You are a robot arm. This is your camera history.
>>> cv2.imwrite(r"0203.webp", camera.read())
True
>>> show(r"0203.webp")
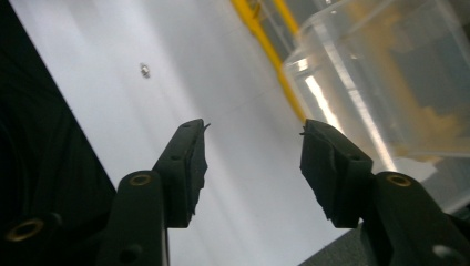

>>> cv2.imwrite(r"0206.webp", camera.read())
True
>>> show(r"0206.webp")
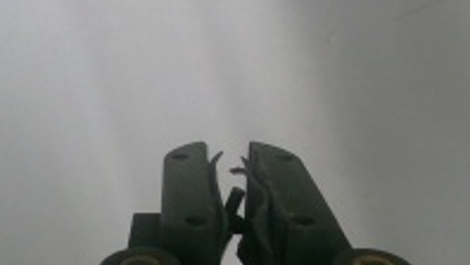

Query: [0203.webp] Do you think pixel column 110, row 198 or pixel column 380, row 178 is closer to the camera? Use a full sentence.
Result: For pixel column 110, row 198 versus pixel column 380, row 178, closer to the camera is pixel column 380, row 178.
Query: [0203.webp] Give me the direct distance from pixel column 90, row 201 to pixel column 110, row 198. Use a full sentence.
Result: Measured in 3D, the distance from pixel column 90, row 201 to pixel column 110, row 198 is 34 mm.
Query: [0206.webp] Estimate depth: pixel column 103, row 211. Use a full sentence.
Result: From the lens, pixel column 103, row 211 is about 220 mm away.
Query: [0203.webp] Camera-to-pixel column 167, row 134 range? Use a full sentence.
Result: The z-distance from the camera to pixel column 167, row 134 is 393 mm.
